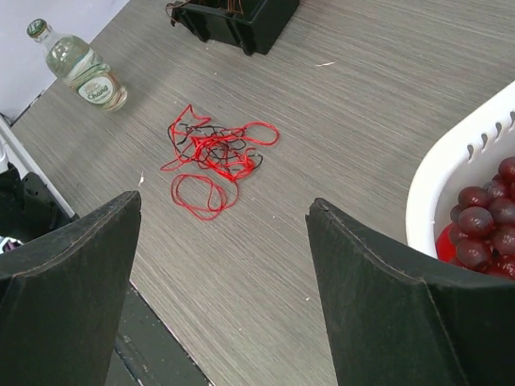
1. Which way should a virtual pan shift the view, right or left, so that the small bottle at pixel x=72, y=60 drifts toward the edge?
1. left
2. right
2
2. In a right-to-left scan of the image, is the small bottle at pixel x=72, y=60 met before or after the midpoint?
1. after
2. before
1
